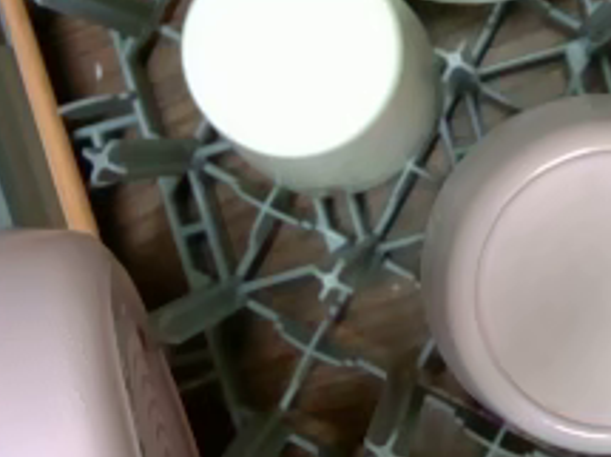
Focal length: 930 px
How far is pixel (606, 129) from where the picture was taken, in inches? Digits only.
10.0
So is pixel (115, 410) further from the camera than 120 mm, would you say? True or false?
True
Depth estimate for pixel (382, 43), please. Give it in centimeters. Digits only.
24.2
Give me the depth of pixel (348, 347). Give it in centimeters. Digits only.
36.0
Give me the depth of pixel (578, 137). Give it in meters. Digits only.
0.255
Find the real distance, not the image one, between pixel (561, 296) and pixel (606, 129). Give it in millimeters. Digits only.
50
